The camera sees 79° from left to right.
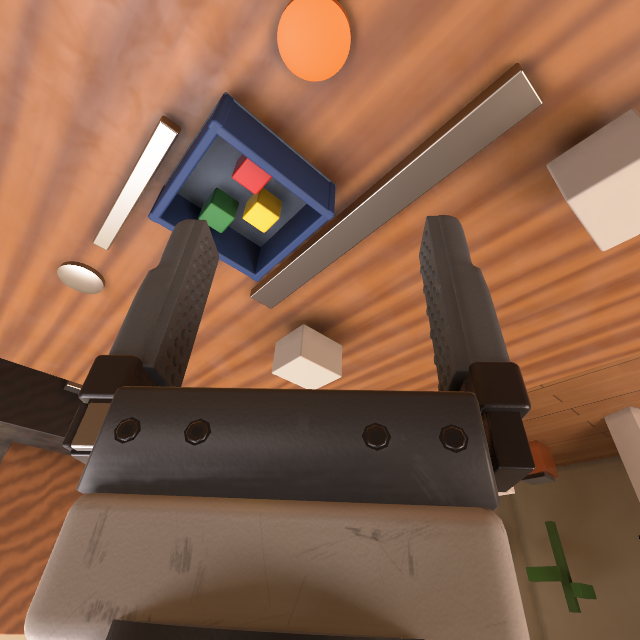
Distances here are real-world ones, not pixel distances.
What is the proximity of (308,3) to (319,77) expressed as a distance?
43mm

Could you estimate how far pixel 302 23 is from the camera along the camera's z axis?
9.94 inches

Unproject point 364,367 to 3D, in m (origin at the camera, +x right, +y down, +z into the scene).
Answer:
(0.072, 0.076, 0.617)

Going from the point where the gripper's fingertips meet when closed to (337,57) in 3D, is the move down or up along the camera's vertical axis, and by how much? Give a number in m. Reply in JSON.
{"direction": "up", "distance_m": 0.155}

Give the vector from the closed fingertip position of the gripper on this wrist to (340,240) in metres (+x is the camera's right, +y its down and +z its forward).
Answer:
(0.022, -0.054, 0.265)

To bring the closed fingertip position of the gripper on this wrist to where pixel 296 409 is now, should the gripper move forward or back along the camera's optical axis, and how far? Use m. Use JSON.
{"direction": "back", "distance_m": 0.058}

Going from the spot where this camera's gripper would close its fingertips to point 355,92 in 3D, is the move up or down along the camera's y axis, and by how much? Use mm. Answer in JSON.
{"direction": "up", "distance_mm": 146}

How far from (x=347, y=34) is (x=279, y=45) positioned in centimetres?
4.7

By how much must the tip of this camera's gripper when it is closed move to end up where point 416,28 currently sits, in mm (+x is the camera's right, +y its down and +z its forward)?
(67, -170, 132)

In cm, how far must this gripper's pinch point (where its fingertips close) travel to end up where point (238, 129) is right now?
20.6

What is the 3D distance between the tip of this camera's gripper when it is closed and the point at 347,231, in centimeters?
26.4

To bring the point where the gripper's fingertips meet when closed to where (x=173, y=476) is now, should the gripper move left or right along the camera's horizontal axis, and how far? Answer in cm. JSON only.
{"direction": "left", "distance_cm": 2.3}

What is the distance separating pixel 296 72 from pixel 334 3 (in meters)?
0.048

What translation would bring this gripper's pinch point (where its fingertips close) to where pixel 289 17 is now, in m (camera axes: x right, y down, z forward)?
(-0.019, -0.170, 0.124)

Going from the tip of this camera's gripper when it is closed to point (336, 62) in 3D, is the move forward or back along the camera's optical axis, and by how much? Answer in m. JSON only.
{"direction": "forward", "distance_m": 0.143}

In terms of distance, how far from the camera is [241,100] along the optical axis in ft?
0.992

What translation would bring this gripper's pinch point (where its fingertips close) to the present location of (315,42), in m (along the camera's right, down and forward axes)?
(-0.002, -0.161, 0.133)

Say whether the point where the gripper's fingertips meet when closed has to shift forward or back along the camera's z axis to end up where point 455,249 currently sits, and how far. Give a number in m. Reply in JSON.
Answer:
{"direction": "back", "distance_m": 0.020}

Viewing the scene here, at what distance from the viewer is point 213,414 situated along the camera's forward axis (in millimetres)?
70

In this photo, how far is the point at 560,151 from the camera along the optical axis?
1.056 ft
